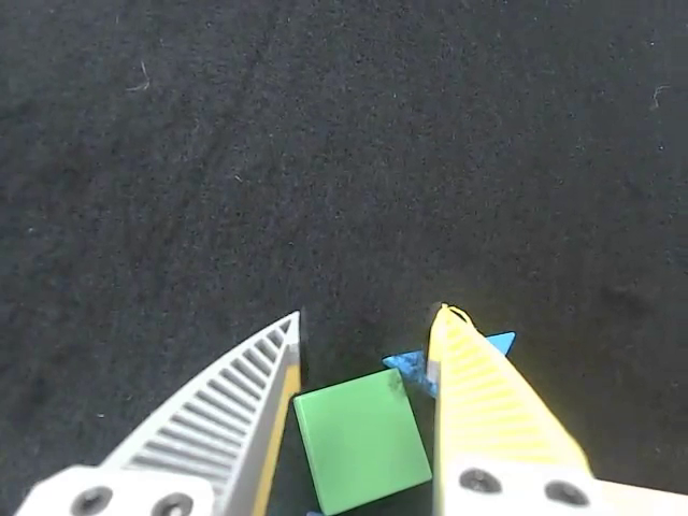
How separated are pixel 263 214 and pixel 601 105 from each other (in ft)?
0.522

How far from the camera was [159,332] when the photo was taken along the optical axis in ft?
0.528

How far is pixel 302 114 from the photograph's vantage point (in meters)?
0.196

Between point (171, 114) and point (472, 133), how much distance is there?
121 millimetres

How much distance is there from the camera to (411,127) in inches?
7.93

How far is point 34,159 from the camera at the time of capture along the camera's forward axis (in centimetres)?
17.3

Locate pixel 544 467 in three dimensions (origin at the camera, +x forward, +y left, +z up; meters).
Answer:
(0.077, -0.033, -0.034)

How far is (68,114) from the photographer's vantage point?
0.181 metres

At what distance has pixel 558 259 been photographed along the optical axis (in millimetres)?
191

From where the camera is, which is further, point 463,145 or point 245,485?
point 463,145

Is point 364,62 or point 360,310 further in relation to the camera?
point 364,62

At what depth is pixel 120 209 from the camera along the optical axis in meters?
0.173

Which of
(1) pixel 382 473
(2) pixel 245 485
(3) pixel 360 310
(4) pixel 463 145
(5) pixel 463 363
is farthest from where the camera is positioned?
(4) pixel 463 145

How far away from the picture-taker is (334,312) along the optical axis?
172 millimetres

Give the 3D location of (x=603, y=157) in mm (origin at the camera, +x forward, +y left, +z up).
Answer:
(210, -116, 40)

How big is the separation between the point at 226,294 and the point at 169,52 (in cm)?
10.2

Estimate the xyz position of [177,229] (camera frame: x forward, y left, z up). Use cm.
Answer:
(17.3, 5.5, 0.8)

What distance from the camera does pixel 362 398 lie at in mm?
153

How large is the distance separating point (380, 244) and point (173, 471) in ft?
0.384

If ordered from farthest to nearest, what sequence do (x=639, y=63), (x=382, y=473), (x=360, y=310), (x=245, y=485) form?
1. (x=639, y=63)
2. (x=360, y=310)
3. (x=382, y=473)
4. (x=245, y=485)

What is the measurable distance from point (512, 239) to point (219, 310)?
4.49 inches

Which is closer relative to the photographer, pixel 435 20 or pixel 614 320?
pixel 614 320
